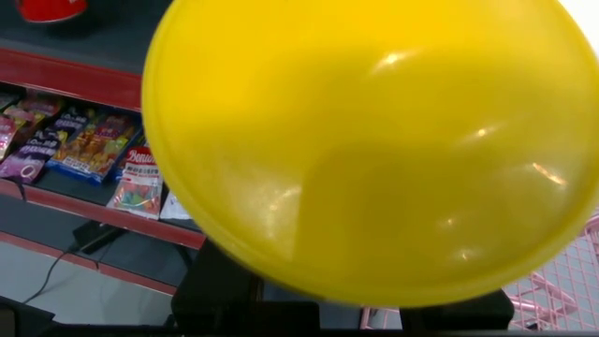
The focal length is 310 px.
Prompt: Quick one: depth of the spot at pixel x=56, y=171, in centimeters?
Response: 74.3 centimeters

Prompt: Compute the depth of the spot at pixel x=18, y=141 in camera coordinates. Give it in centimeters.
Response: 79.1 centimeters

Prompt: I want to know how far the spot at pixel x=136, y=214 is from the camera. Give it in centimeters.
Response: 68.3 centimeters

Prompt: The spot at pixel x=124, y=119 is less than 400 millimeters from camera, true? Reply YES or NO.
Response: NO

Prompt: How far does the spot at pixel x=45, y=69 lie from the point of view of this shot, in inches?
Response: 13.3 inches

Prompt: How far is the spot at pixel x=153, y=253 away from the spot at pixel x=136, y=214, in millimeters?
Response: 418 millimeters

